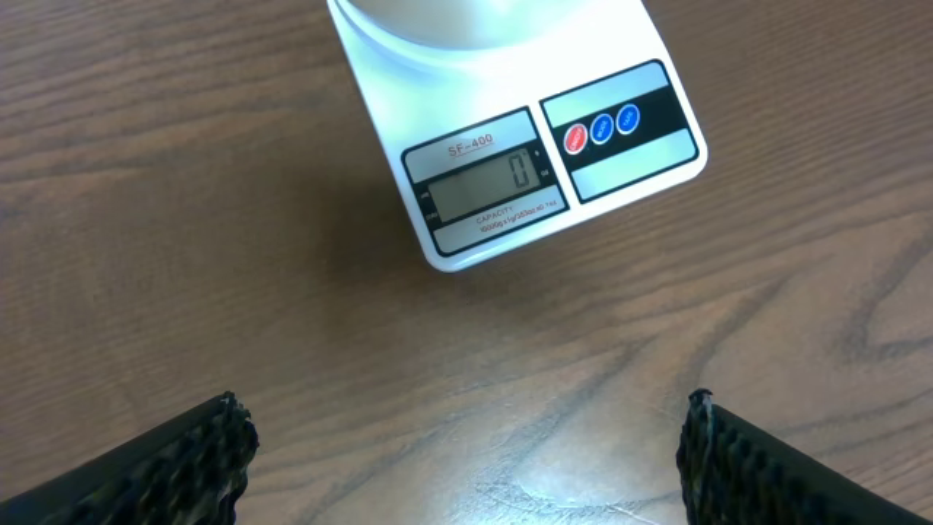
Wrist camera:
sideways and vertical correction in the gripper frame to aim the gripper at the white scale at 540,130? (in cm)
Right: 3.4 cm, up: 2.9 cm.
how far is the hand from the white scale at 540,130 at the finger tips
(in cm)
About 17.2 cm.
